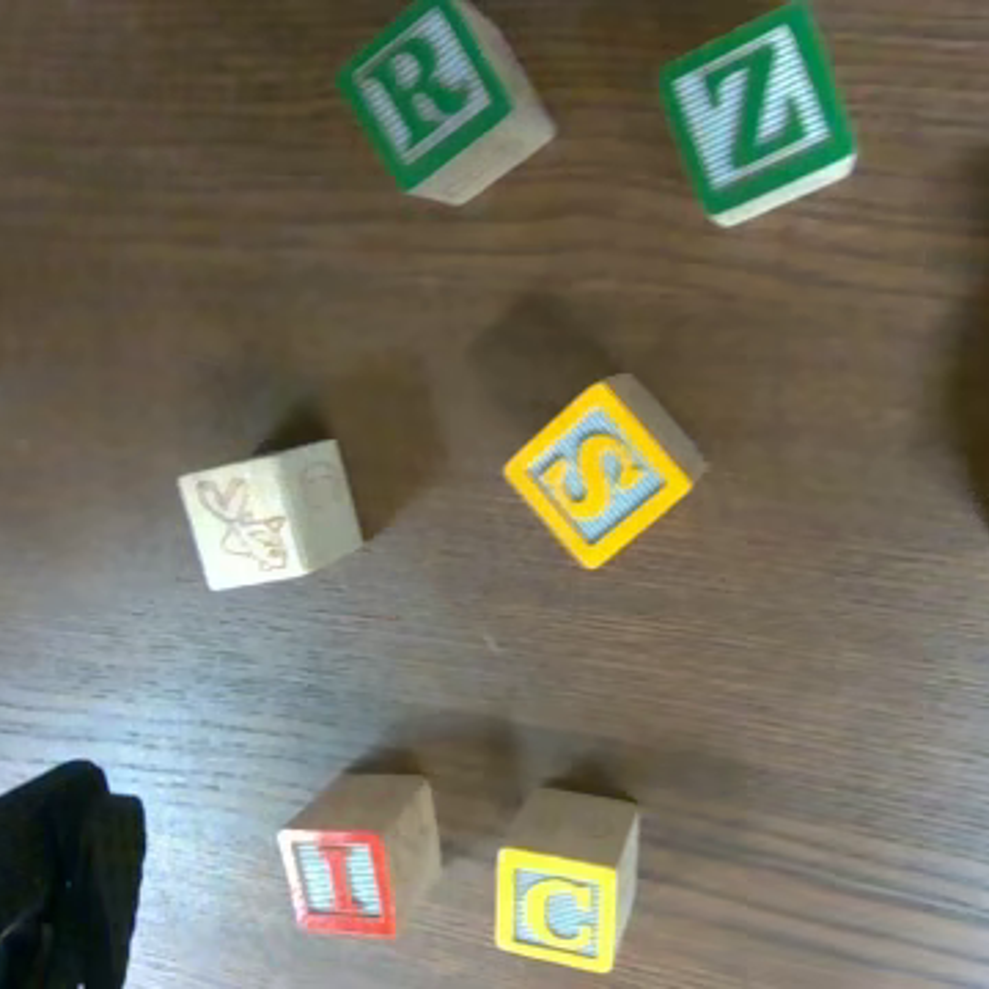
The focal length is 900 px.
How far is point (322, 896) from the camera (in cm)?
23.5
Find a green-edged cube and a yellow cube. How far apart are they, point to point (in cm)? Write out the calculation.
Green-edged cube: pixel (751, 97), depth ≈ 16.7 cm
Yellow cube: pixel (611, 465), depth ≈ 18.9 cm
Difference across the image ≈ 7.3 cm
Depth difference = 18.9 − 16.7 = 2.2 cm
Straight-line distance = √(difference across the image² + depth difference²) = √(7.3² + 2.2²) = 7.6 cm
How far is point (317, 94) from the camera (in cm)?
22.1
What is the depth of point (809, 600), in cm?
21.4
